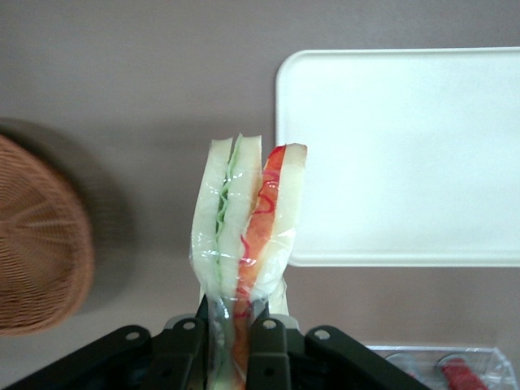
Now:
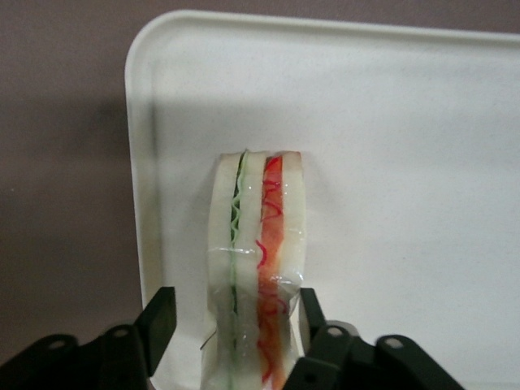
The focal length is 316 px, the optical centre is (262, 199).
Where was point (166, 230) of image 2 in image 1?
hidden
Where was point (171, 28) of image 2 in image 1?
[297, 58]
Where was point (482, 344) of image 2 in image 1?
[470, 225]
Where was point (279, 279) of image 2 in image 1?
moved
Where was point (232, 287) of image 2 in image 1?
moved
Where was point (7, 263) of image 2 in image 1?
hidden
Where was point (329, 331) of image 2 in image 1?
on the gripper
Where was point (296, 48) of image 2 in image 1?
[358, 63]
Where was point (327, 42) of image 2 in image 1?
[374, 59]
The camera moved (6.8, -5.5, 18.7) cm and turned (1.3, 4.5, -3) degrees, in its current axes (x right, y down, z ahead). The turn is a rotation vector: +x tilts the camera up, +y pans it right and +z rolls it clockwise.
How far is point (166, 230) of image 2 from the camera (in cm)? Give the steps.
Same point in image 1: hidden, so can't triangulate
Depth ≈ 20.3 cm
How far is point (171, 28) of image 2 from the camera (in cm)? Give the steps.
Same point in image 1: (297, 58)
Lens distortion: small
With the camera's turn undone = (297, 58) rotated by (-1.3, -4.5, 3) degrees = (279, 69)
Parallax in x = 279 - 171 = 108 px
Pixels from centre = 279 - 262 = 17 px
Depth = (focal length · move right - pixels from centre · move ahead) / parallax = (316 · 6.8 - 17 · 18.7) / 108 = (2148.8 - 317.9) / 108 = 1830.9 / 108 = 17.0 cm
